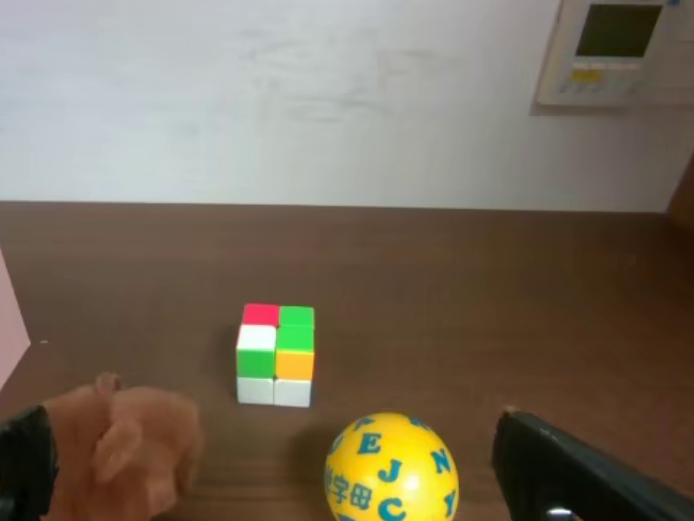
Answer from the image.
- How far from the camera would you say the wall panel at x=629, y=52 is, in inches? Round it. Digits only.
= 20
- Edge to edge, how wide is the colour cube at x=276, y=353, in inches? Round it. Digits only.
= 2
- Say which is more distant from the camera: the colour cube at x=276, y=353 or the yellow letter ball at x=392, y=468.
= colour cube
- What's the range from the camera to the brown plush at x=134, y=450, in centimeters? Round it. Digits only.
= 21
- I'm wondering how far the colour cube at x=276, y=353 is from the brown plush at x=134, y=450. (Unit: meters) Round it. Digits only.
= 0.11
